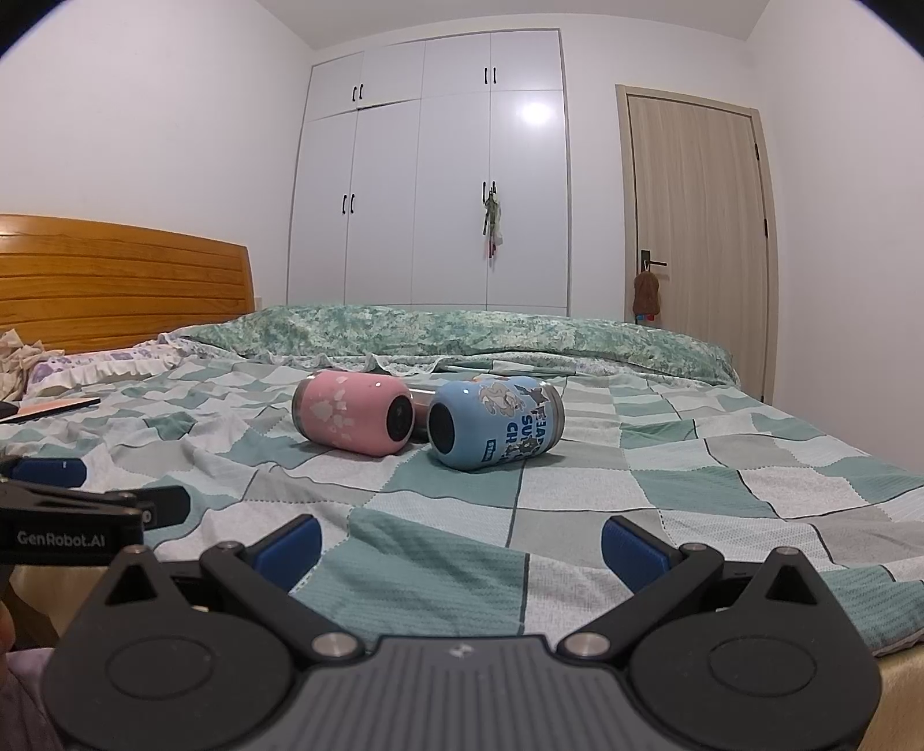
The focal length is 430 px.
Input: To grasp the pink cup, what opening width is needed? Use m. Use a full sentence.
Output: To grasp the pink cup, the gripper must open about 0.08 metres.
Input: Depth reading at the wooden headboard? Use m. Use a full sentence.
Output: The range from the camera to the wooden headboard is 1.37 metres.
